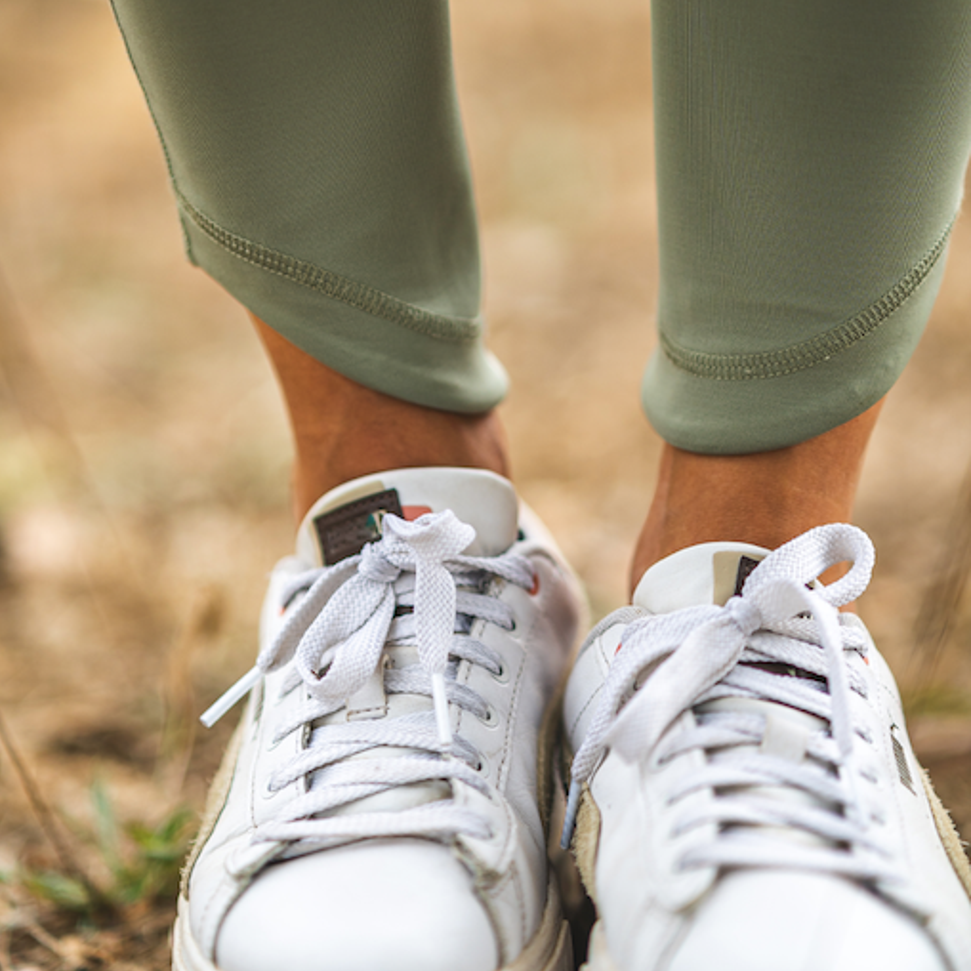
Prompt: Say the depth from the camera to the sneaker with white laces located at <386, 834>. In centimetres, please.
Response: 50.2 centimetres.

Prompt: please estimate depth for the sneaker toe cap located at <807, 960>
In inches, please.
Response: 17.7 inches.

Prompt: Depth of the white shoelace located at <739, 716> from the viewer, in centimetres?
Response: 51.4 centimetres.

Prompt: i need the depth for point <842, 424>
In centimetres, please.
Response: 55.7 centimetres.

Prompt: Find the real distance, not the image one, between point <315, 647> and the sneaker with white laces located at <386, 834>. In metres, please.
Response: 0.083 metres.

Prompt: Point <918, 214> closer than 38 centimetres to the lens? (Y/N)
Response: N.

